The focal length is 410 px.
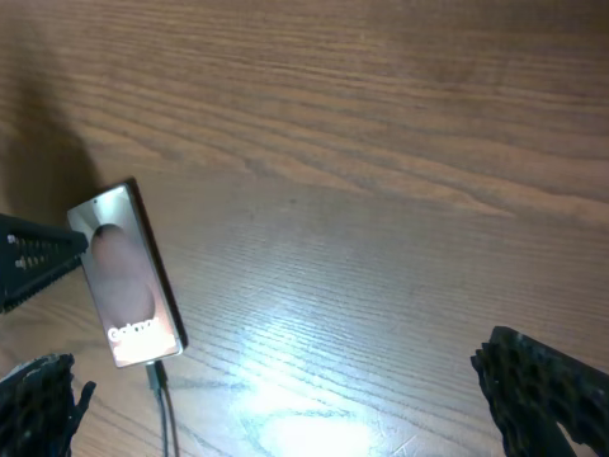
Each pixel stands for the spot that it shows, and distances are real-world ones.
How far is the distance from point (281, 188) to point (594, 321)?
24.2cm

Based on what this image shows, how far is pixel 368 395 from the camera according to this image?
336mm

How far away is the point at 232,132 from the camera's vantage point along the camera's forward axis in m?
0.346

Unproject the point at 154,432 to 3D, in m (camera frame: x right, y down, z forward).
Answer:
(-0.143, 0.194, 0.377)

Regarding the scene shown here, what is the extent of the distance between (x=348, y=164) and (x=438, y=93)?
8.2 cm

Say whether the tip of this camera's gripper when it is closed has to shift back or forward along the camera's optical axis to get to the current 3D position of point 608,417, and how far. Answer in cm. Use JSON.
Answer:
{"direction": "back", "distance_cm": 2.9}

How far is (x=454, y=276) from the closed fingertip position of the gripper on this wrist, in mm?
255

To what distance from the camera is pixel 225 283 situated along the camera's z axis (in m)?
0.355

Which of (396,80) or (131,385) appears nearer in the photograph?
(396,80)

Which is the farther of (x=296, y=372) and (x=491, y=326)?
(x=296, y=372)

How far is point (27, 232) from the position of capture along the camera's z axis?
0.303 m

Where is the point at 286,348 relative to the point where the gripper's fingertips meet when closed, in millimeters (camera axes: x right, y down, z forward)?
(-6, 67, 253)

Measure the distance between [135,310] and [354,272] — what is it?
201mm

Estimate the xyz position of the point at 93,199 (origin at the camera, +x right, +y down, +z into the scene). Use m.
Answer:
(-0.197, -0.027, 0.365)

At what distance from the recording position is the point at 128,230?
36.0 cm

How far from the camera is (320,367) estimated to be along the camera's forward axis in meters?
0.342

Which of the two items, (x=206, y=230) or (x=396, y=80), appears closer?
(x=396, y=80)

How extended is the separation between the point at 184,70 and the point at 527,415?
1.164 ft

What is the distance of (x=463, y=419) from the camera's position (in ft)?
1.060

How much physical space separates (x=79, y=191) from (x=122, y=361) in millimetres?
168

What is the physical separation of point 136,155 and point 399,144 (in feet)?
0.754

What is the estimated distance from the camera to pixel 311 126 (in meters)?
0.333

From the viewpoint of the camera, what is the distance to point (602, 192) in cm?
29.9

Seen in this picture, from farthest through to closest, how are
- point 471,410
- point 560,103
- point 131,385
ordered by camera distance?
point 131,385 → point 560,103 → point 471,410

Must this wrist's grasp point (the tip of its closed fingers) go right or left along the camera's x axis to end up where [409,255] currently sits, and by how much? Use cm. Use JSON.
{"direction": "right", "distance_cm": 8.9}

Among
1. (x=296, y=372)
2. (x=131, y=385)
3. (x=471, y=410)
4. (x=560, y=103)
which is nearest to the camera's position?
(x=471, y=410)

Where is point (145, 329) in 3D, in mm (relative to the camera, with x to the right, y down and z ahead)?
(-145, 92, 363)
